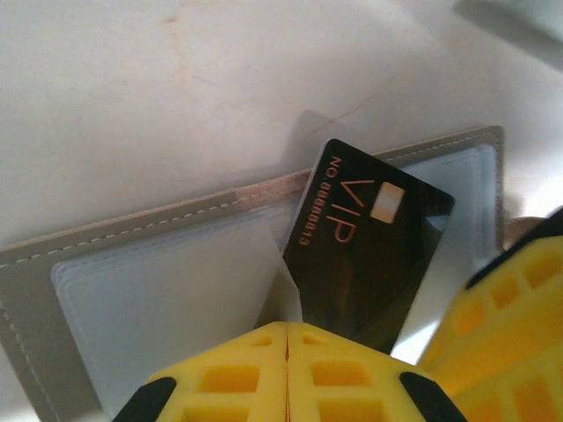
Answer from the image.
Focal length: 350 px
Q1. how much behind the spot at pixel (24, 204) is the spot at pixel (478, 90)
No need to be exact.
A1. By about 42mm.

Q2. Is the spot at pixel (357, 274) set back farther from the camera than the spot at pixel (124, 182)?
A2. yes

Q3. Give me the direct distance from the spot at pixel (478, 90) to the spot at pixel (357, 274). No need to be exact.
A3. ~77mm

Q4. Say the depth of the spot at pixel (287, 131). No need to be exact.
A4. The spot at pixel (287, 131) sits about 95mm away.

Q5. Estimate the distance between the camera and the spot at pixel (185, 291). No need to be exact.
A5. Close to 93mm.

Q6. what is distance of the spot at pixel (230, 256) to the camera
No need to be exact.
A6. That's 95mm.

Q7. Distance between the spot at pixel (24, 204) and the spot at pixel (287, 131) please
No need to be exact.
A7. It comes to 65mm.

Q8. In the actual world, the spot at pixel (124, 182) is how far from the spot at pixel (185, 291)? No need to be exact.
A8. My estimate is 33mm.

